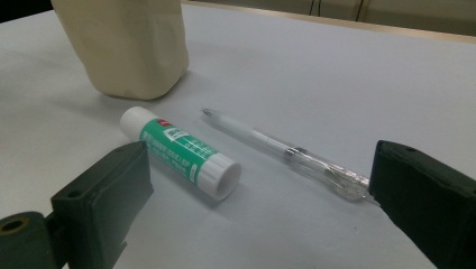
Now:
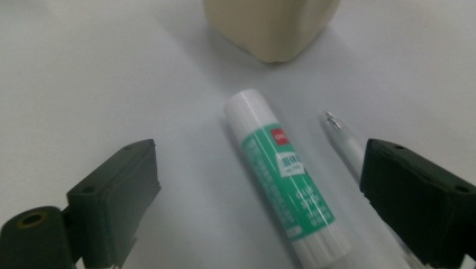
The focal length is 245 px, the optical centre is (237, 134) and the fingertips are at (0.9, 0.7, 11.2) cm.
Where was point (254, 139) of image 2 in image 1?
[145, 130]
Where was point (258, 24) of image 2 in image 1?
[129, 68]
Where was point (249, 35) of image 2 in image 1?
[127, 80]
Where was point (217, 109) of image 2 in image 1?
[118, 137]
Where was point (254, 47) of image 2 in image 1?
[135, 89]
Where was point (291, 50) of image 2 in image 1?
[162, 83]
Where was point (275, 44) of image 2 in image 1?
[147, 80]
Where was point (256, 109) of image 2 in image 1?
[142, 115]
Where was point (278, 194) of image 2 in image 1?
[173, 153]
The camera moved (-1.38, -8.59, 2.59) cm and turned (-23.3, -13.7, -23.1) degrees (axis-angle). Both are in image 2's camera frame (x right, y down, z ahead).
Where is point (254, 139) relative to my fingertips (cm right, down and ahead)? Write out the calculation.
Same point in image 1: (145, 130)
Lens distortion: small
Without the rotation = (145, 130) rotated by (23.3, 13.7, 23.1) degrees = (230, 2)
Parallax in y = 2 − 139 = -137 px
Pixels from centre = 2 − 134 = -132 px
Depth = (focal length × move down − pixels from centre × move ahead) / parallax = (245 × (-8.59) − (-132) × 2.59) / (-137) = (-2104.55 − (-341.88)) / (-137) = -1762.67 / (-137) = 12.9 cm
Right of the camera = (x − centre x) × depth / focal length = (254 − 237) × 12.9 / 245 = 0.9 cm
Down from the camera = (y − centre y) × depth / focal length = (139 − 134) × 12.9 / 245 = 0.3 cm
From the fingertips = (right, down, depth) − fingertips = (0.9, 0.3, 12.9) − (0.9, 0.7, 11.2) = (0.0, -0.4, 1.7) cm
Would closing now pinch that exact spot? no
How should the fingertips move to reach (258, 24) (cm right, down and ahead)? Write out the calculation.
Same point in image 1: (129, 68)
Lens distortion: small
Without the rotation = (129, 68) rotated by (23.3, 13.7, 23.1) degrees = (237, -84)
Parallax in y = -84 − 24 = -108 px
Pixels from centre = -84 − 134 = -218 px
Depth = (focal length × move down − pixels from centre × move ahead) / parallax = (245 × (-8.59) − (-218) × 2.59) / (-108) = (-2104.55 − (-564.62)) / (-108) = -1539.93 / (-108) = 14.3 cm
Right of the camera = (x − centre x) × depth / focal length = (258 − 237) × 14.3 / 245 = 1.2 cm
Down from the camera = (y − centre y) × depth / focal length = (24 − 134) × 14.3 / 245 = -6.4 cm
From the fingertips = (right, down, depth) − fingertips = (1.2, -6.4, 14.3) − (0.9, 0.7, 11.2) = (0.3, -7.1, 3.1) cm
Would closing now pinch that exact spot? no
